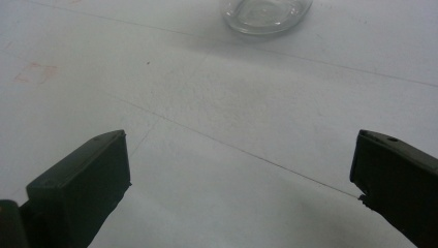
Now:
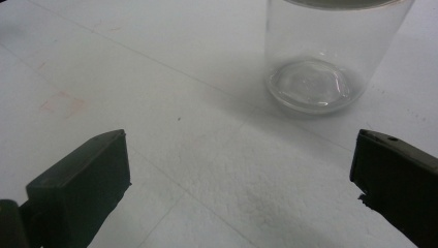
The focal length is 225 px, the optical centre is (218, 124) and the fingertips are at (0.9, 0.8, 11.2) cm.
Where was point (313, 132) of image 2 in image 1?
[271, 51]
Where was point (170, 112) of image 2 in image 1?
[139, 59]
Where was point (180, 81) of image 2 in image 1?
[145, 33]
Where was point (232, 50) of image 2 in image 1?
out of view
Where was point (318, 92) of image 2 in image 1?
[272, 15]
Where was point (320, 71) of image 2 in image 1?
[274, 2]
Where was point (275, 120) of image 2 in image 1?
[235, 47]
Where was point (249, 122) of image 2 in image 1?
[212, 53]
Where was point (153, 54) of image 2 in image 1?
[117, 15]
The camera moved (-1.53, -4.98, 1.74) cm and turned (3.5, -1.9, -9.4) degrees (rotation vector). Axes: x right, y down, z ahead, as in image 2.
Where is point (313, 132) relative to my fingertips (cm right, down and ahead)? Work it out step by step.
Match in image 1: (271, 51)
Lens distortion: small
With the camera's turn undone = (271, 51) rotated by (-3.5, 1.9, 9.4) degrees = (288, 75)
Disparity in y = 75 - 132 = -57 px
Pixels from centre = 75 - 124 = -49 px
Depth = (focal length * move down - pixels from centre * move ahead) / disparity = (225 * (-4.98) - (-49) * 1.74) / (-57) = (-1120.5 - (-85.26)) / (-57) = -1035.24 / (-57) = 18.2 cm
Right of the camera = (x - centre x) * depth / focal length = (313 - 218) * 18.2 / 225 = 7.7 cm
Down from the camera = (y - centre y) * depth / focal length = (132 - 124) * 18.2 / 225 = 0.6 cm
Offset = (right, down, depth) - fingertips = (7.7, 0.6, 18.2) - (0.9, 0.8, 11.2) = (6.8, -0.2, 7.0) cm
Between the fingers? no
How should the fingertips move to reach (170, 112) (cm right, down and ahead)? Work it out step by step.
Match in image 1: (139, 59)
Lens distortion: small
With the camera's turn undone = (139, 59) rotated by (-3.5, 1.9, 9.4) degrees = (159, 63)
Disparity in y = 63 - 112 = -49 px
Pixels from centre = 63 - 124 = -61 px
Depth = (focal length * move down - pixels from centre * move ahead) / disparity = (225 * (-4.98) - (-61) * 1.74) / (-49) = (-1120.5 - (-106.14)) / (-49) = -1014.36 / (-49) = 20.7 cm
Right of the camera = (x - centre x) * depth / focal length = (170 - 218) * 20.7 / 225 = -4.4 cm
Down from the camera = (y - centre y) * depth / focal length = (112 - 124) * 20.7 / 225 = -1.1 cm
Offset = (right, down, depth) - fingertips = (-4.4, -1.1, 20.7) - (0.9, 0.8, 11.2) = (-5.3, -1.9, 9.5) cm
Between the fingers? no
